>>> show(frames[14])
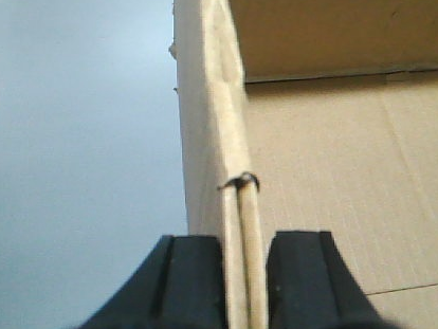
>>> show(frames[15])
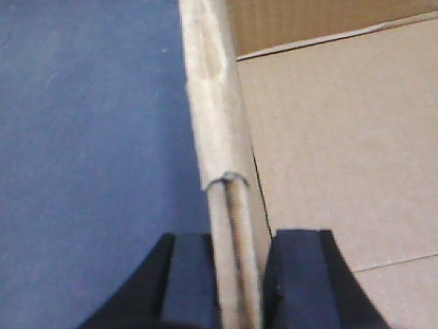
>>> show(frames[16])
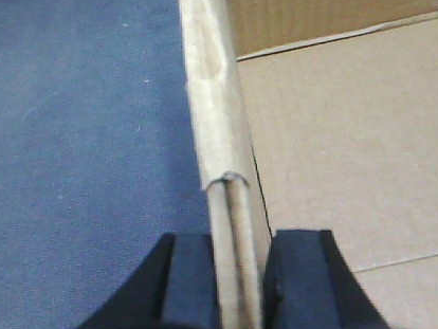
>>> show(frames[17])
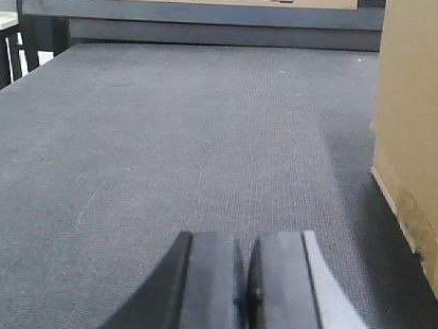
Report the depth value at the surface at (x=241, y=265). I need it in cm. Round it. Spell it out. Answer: ten centimetres
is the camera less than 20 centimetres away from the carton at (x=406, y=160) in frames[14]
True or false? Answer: false
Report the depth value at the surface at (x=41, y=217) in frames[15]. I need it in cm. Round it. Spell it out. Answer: fifty-seven centimetres
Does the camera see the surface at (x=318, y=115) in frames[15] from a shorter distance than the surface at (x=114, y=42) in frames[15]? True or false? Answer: true
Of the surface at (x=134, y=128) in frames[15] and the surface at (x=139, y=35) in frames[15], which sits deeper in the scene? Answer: the surface at (x=139, y=35) in frames[15]
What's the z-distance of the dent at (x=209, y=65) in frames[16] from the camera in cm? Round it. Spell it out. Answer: ten centimetres
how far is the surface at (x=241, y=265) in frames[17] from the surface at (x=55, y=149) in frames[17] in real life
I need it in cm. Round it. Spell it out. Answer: fifty-one centimetres
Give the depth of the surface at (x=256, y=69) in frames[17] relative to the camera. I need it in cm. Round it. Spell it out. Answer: eighty-five centimetres
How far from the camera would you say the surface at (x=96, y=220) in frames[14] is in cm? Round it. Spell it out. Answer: one hundred nineteen centimetres
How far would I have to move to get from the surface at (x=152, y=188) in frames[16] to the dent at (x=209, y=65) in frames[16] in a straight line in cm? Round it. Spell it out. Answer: forty-two centimetres
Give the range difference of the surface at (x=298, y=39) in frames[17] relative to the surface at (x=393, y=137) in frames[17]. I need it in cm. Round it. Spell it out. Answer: fifty-nine centimetres
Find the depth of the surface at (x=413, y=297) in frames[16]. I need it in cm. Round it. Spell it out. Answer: twenty-six centimetres
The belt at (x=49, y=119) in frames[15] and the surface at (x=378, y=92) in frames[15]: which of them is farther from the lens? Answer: the belt at (x=49, y=119) in frames[15]
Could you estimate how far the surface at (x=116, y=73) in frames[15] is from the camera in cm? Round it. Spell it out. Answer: sixty-four centimetres
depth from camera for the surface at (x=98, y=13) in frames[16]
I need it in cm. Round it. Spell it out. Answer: seventy-five centimetres
